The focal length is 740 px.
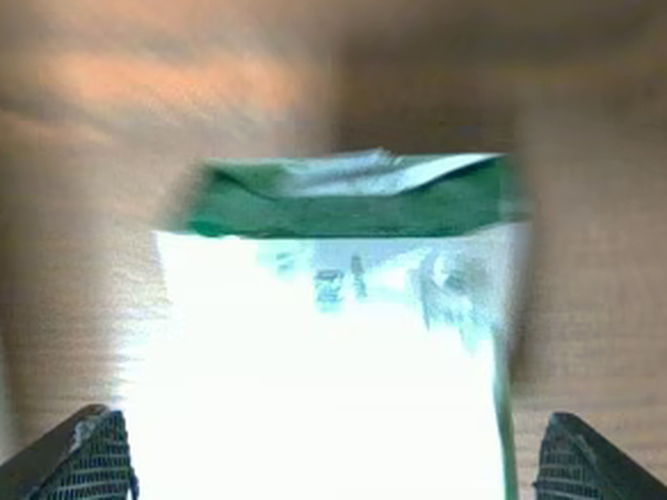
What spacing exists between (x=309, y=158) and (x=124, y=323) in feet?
0.23

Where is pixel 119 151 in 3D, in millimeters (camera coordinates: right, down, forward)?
(-60, -28, 205)

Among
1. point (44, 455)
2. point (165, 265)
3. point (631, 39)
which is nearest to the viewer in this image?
point (44, 455)

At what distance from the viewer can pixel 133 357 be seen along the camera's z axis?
8.31 inches

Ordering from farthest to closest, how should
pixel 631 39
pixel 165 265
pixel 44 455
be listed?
pixel 165 265
pixel 631 39
pixel 44 455

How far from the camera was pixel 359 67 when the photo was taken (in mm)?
195

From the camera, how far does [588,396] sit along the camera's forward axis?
198mm

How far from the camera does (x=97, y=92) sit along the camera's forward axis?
0.20m

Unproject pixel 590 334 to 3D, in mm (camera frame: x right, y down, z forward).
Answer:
(67, 22, 196)

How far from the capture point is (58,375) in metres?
0.21

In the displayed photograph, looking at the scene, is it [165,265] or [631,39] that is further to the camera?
[165,265]

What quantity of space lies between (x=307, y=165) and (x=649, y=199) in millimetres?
89

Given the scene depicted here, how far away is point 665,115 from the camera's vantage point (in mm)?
188

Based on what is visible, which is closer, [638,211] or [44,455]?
[44,455]

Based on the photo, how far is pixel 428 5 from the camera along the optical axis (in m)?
0.19

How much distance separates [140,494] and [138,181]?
89 millimetres

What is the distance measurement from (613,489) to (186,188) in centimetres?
15.2

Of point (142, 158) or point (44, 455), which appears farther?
point (142, 158)

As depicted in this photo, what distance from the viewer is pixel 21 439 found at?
21.6 centimetres

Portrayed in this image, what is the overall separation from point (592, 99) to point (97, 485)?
0.506 feet

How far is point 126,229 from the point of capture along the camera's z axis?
207 millimetres

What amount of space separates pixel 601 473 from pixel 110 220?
0.529 ft

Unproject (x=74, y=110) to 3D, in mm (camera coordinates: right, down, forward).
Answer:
(-73, -39, 205)
